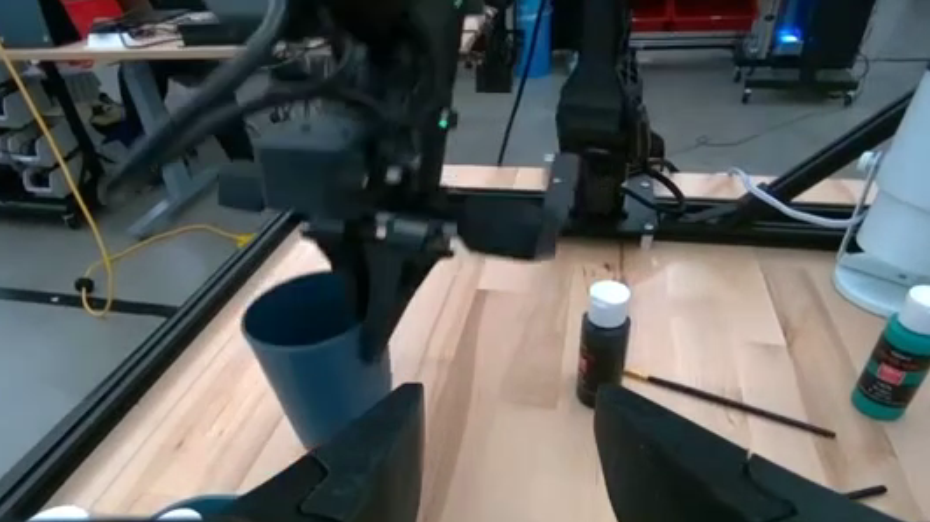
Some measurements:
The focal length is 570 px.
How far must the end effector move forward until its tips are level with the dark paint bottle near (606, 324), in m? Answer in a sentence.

The remaining forward travel before the fingers are even with the dark paint bottle near (606, 324) is 0.264 m.

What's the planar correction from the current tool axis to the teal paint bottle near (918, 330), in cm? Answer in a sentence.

The sideways and vertical offset from the gripper's axis to the teal paint bottle near (918, 330) is 28.6 cm to the right and 7.8 cm down.

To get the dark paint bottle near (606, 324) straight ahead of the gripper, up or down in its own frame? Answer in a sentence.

In the gripper's own frame, the vertical direction toward the dark paint bottle near (606, 324) is down.

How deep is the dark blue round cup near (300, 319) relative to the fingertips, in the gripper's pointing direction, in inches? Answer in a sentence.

Looking down the gripper's axis, the fingertips are behind the dark blue round cup near (300, 319) by 10.0 in.

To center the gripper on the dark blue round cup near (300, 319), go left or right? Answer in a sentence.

From the hand's current position, the dark blue round cup near (300, 319) is to the left.

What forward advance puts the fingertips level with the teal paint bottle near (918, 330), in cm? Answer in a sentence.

Along the tool axis, the teal paint bottle near (918, 330) sits beyond the tool tip by 24.4 cm.

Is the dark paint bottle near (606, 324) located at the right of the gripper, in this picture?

yes

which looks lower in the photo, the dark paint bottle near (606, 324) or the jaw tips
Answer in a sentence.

In the photo, the jaw tips appear lower than the dark paint bottle near (606, 324).

